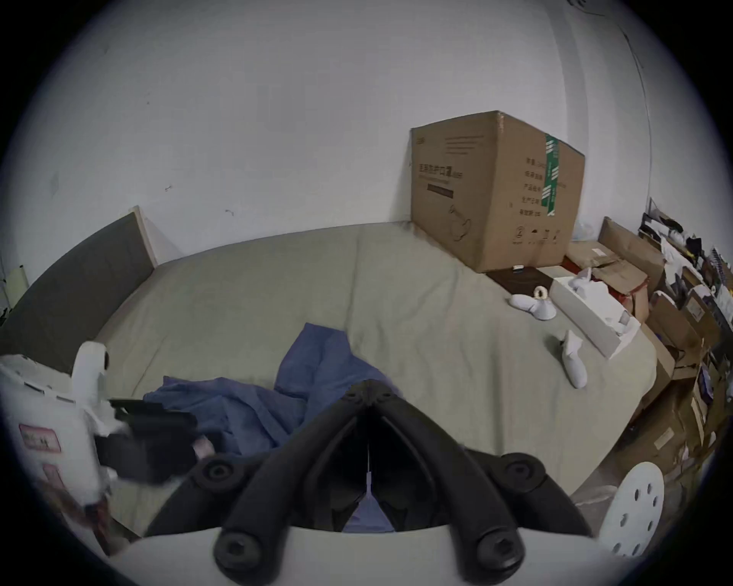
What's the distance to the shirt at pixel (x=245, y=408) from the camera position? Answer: 10.4 in
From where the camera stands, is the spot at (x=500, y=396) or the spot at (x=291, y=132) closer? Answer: the spot at (x=500, y=396)
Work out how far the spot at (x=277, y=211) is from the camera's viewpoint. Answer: 36.9 in
